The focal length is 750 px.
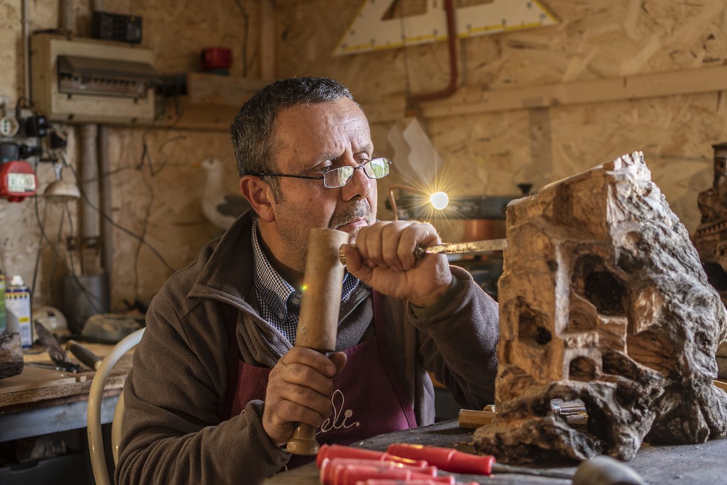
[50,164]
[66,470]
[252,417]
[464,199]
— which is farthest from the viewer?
[50,164]

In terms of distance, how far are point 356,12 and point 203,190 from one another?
1282 mm

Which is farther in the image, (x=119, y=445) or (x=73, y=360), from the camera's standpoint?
(x=73, y=360)

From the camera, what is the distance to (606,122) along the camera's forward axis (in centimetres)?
322

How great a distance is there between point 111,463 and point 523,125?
7.51ft

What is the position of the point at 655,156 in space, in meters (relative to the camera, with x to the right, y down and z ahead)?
(1.20, -0.35, 3.07)

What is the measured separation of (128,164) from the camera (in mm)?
3971

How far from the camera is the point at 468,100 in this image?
3645 millimetres

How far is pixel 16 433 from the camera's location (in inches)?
88.7

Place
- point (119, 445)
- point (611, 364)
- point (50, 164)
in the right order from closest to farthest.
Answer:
point (611, 364)
point (119, 445)
point (50, 164)

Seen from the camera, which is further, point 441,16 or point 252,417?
point 441,16

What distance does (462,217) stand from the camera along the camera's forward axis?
3084 millimetres

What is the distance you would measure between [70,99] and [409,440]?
289cm

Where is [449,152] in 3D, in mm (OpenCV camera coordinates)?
(433, -452, 3762)

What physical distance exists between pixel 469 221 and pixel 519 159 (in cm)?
65

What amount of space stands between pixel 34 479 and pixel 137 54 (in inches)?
87.5

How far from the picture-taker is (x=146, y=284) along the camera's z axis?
4.09 m

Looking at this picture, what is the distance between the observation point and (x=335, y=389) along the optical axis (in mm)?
1746

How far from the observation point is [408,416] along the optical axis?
5.96ft

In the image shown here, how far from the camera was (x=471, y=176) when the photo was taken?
3.67m

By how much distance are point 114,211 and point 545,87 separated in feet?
7.44

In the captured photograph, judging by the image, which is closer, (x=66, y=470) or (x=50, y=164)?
(x=66, y=470)

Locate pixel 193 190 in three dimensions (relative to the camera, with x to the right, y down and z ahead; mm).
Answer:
(-961, -294, 4211)
